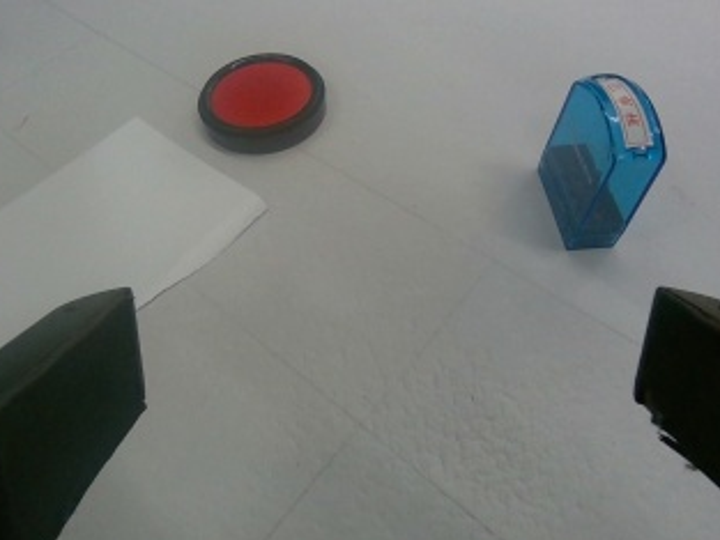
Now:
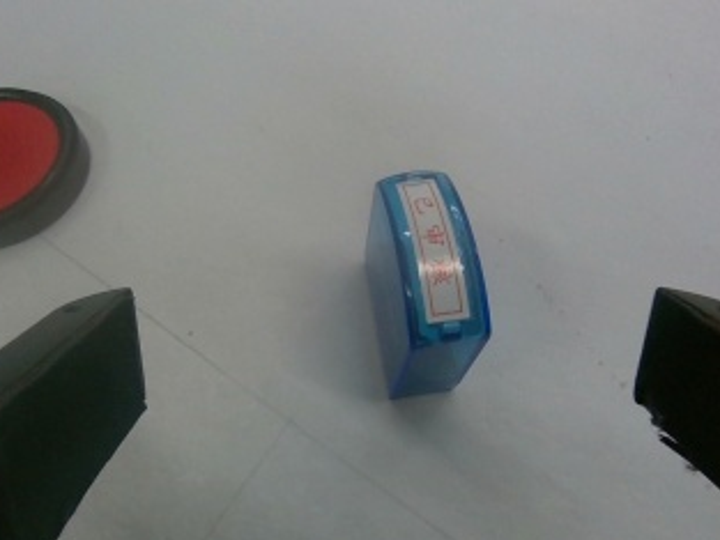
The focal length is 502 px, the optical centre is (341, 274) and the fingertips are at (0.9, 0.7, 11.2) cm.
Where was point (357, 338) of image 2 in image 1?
[537, 214]
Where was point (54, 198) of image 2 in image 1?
[307, 123]
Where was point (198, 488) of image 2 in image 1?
[432, 296]
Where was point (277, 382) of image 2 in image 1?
[482, 237]
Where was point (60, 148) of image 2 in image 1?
[314, 91]
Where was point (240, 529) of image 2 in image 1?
[465, 322]
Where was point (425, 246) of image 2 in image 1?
[620, 106]
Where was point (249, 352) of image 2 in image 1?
[459, 219]
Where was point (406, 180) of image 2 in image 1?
[597, 77]
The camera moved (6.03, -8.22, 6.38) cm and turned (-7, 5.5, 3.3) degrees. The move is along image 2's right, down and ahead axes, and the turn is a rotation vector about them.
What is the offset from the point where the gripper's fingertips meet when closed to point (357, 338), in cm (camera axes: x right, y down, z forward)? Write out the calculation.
Match in image 1: (537, 214)
Lens distortion: small
Corrected for the turn = (537, 214) rotated by (7, -5.5, -3.3) degrees = (482, 144)
Parallax in y = 144 - 338 = -194 px
Pixels from centre = 144 - 274 = -130 px
Depth = (focal length · move down - pixels from centre · move ahead) / parallax = (502 · (-8.22) - (-130) · 6.38) / (-194) = (-4126.44 - (-829.4)) / (-194) = -3297.04 / (-194) = 17.0 cm
Right of the camera = (x - centre x) · depth / focal length = (357 - 341) · 17.0 / 502 = 0.5 cm
Down from the camera = (y - centre y) · depth / focal length = (338 - 274) · 17.0 / 502 = 2.2 cm
Offset = (right, down, depth) - fingertips = (0.5, 2.2, 17.0) - (0.9, 0.7, 11.2) = (-0.4, 1.5, 5.8) cm
Would the fingertips close on that exact spot? no
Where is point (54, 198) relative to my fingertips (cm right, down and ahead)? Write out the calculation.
Match in image 1: (307, 123)
Lens distortion: small
Corrected for the turn = (307, 123) rotated by (7, -5.5, -3.3) degrees = (244, 55)
Parallax in x = 244 - 54 = 190 px
Pixels from centre = 244 - 341 = -97 px
Depth = (focal length · move right - pixels from centre · move ahead) / parallax = (502 · 6.03 - (-97) · 6.38) / 190 = (3027.06 - (-618.86)) / 190 = 3645.92 / 190 = 19.2 cm
Right of the camera = (x - centre x) · depth / focal length = (54 - 341) · 19.2 / 502 = -11.0 cm
Down from the camera = (y - centre y) · depth / focal length = (198 - 274) · 19.2 / 502 = -2.9 cm
Offset = (right, down, depth) - fingertips = (-11.0, -2.9, 19.2) - (0.9, 0.7, 11.2) = (-11.9, -3.6, 8.0) cm
Would the fingertips close on that exact spot? no
